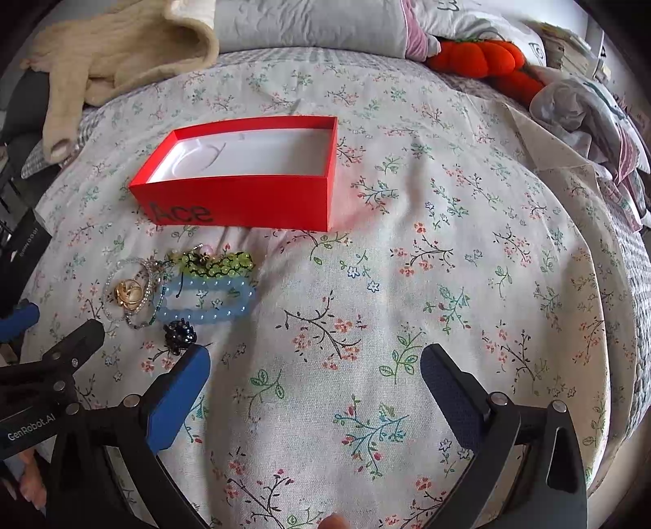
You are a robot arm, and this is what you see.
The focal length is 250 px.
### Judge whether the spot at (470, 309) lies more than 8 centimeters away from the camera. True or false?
true

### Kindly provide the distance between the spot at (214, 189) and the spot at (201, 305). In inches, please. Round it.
3 inches

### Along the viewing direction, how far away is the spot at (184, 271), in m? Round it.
0.19 meters

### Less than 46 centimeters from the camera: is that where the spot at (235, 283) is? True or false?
true

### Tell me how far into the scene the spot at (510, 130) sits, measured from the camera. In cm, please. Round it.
31 centimeters

